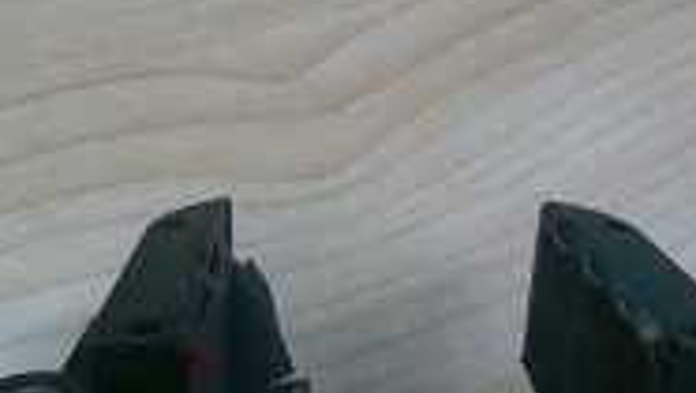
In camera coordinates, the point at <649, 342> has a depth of 7 cm.
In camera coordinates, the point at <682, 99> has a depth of 17 cm.
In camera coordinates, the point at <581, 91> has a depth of 17 cm.
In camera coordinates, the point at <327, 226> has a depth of 14 cm.
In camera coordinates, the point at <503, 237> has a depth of 15 cm.
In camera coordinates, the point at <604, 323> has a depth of 8 cm.
